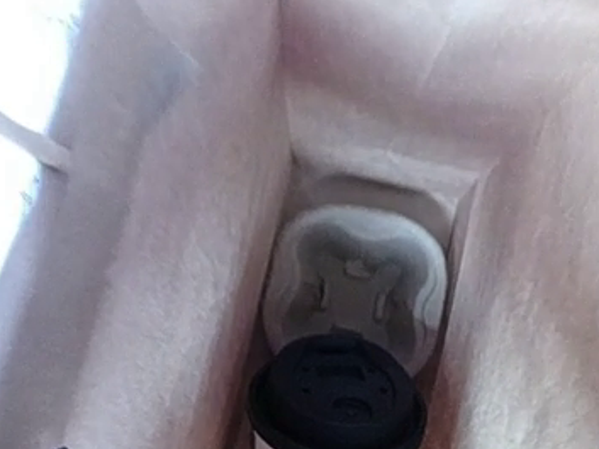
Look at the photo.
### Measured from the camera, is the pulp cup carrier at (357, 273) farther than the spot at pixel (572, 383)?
yes

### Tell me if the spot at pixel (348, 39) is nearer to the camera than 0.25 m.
yes

